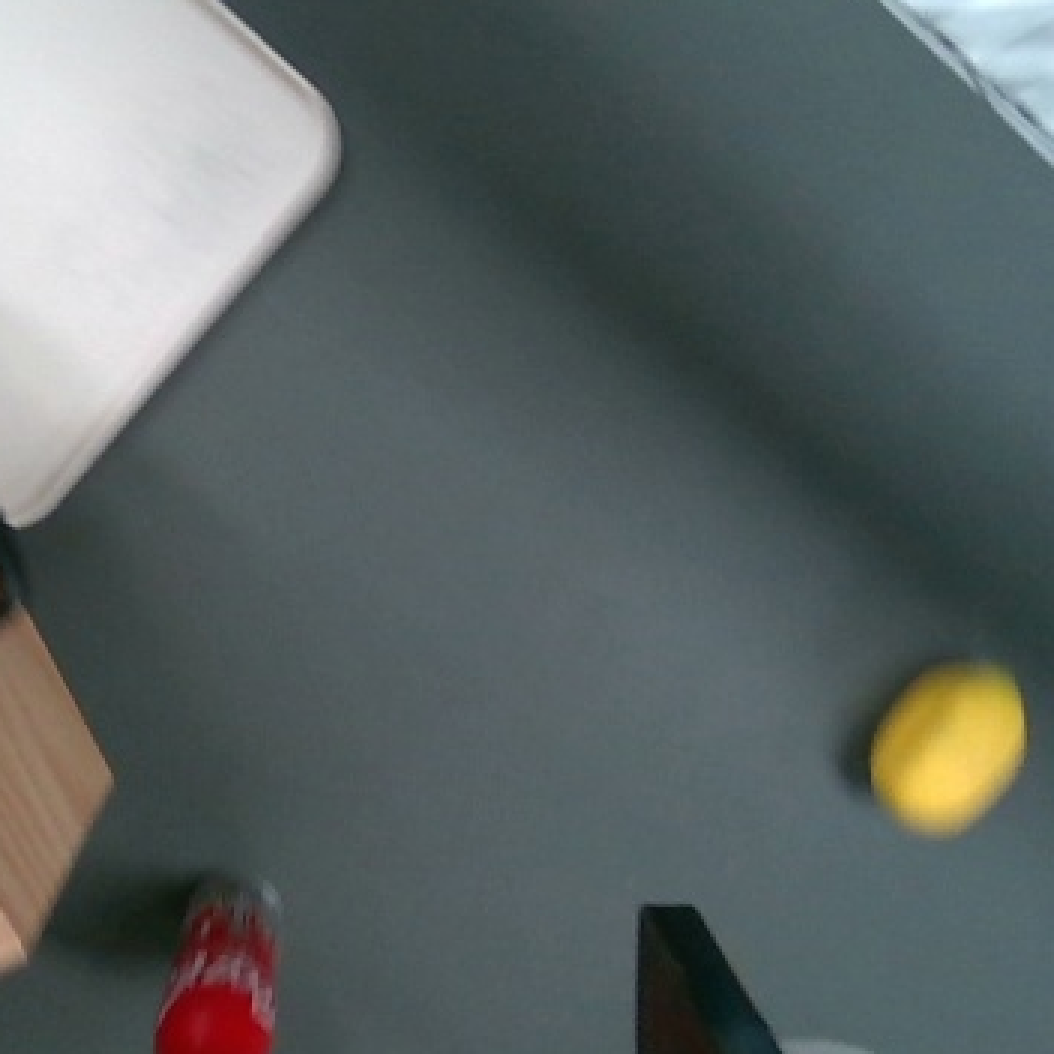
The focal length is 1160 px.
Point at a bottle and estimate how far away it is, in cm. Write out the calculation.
Location: (220, 995)
Edges: (157, 1023), (271, 1046)
Apparent span = sqrt((271 - 157)**2 + (1046 - 1023)**2) = 116 px
Physical span ~ 5.0 cm
Distance = focal length * physical span / apparent span = 1160 * 5.0 / 116 = 50.0 cm
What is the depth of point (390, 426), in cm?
57.8
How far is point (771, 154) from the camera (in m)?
0.564
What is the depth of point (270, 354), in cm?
57.0
